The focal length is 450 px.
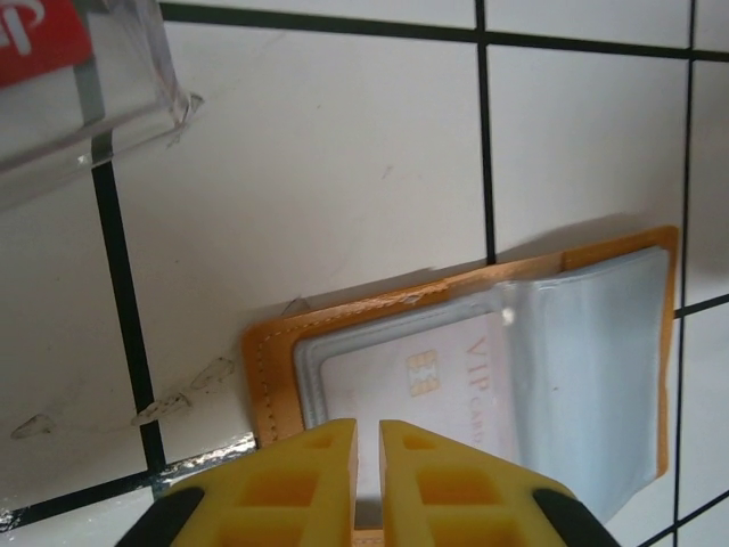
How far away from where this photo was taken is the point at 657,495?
19.2 centimetres

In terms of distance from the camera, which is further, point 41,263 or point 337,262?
point 337,262

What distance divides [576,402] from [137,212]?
13.9cm

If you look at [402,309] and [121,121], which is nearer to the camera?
[121,121]

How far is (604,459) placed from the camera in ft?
0.517

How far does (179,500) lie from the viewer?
62mm

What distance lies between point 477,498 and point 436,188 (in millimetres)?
81

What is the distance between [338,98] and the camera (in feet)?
0.362

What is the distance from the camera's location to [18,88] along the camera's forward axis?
8.1cm

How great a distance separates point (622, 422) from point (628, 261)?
0.058m

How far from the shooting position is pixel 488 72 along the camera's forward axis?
0.128 metres

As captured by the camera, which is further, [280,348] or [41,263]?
[280,348]

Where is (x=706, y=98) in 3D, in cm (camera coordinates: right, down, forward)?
(13.4, -6.9, 17.4)

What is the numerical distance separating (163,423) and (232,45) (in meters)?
0.086

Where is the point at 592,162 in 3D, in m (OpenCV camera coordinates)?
(0.078, -0.038, 0.151)

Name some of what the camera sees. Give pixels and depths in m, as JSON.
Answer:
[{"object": "desk", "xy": [342, 171], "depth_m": 0.113}, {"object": "holder", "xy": [273, 393], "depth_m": 0.110}]

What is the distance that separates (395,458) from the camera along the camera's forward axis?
73mm

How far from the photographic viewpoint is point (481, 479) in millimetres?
70
